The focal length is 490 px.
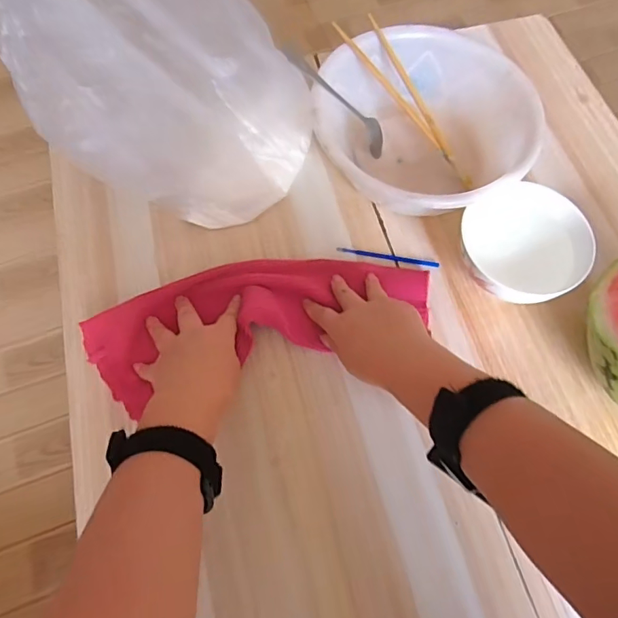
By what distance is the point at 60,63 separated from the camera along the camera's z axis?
0.365 meters

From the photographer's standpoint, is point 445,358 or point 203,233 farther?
point 203,233

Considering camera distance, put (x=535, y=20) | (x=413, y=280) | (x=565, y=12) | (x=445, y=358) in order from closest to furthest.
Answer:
(x=445, y=358)
(x=413, y=280)
(x=535, y=20)
(x=565, y=12)

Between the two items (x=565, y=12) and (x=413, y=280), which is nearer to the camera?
(x=413, y=280)

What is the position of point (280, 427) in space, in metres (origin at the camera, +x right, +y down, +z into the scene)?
(-0.025, 0.109, 0.454)

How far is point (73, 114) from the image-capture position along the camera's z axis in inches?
15.27

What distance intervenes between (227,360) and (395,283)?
0.650ft

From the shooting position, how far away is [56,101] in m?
0.380

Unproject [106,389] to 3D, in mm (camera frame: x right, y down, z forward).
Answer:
(-188, 75, 469)

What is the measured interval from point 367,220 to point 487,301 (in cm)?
15.8

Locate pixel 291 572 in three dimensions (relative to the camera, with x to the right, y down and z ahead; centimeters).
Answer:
(-1.4, 21.7, 40.8)

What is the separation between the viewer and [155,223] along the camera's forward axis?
54.4 centimetres

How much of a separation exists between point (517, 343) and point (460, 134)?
28.0cm

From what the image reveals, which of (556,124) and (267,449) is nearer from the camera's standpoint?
(267,449)

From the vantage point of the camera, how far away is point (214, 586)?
40.7 centimetres

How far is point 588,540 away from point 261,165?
1.469 ft

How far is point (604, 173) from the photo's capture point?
22.81 inches

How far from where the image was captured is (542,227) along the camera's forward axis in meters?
0.480

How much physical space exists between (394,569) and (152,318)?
1.043 feet

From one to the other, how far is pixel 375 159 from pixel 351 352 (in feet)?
0.907

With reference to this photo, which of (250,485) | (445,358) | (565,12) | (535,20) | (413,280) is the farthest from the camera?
(565,12)

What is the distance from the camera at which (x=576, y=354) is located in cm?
48.3

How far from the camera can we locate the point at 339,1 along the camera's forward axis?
151.1cm
